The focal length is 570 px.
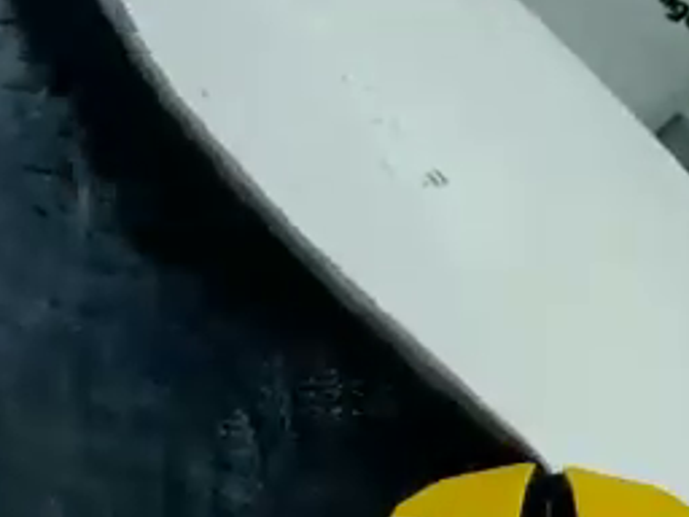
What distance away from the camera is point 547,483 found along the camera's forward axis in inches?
4.30

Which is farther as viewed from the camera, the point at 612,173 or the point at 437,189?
the point at 612,173

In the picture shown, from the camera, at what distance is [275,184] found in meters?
0.28

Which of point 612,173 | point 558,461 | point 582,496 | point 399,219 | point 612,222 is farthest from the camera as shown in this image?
point 612,173

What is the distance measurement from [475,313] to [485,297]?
1.8 cm

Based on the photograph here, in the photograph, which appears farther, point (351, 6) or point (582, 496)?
point (351, 6)

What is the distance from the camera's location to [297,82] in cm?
34.6

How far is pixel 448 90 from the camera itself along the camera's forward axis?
45.5cm

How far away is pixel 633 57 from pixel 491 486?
252.9 centimetres

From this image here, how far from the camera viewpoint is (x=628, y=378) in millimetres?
320

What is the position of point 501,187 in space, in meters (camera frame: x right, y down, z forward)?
(0.113, -0.051, 0.397)

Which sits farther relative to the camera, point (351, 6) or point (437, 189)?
point (351, 6)

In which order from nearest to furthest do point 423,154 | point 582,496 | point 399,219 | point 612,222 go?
point 582,496 < point 399,219 < point 423,154 < point 612,222

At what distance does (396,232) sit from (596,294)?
0.533ft

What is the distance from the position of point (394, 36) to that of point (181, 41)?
8.70 inches

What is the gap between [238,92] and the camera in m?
0.31

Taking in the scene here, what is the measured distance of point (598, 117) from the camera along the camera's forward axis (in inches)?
25.43

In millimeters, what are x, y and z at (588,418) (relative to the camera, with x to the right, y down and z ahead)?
(126, 89, 279)

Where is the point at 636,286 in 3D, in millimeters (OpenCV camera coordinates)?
(227, 25, 405)

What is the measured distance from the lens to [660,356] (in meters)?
0.36

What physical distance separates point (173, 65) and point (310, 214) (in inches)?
4.51

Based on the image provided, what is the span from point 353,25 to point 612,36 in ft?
7.25

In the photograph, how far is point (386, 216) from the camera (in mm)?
310
